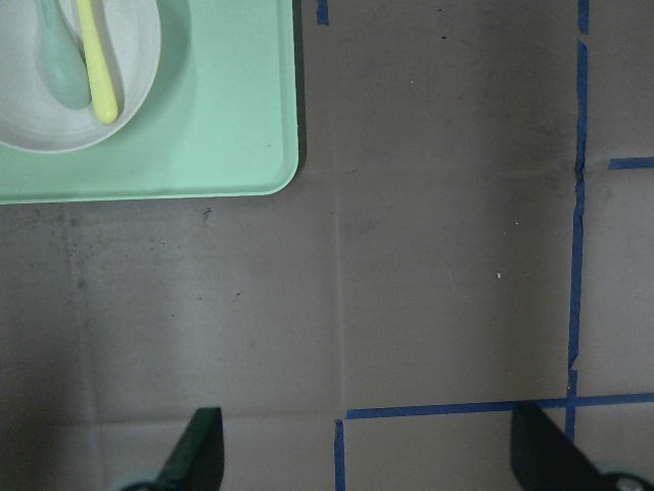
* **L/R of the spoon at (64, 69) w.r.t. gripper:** Left.
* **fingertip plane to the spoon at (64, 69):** 278mm.
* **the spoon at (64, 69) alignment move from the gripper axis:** Left: 249mm / up: 191mm.
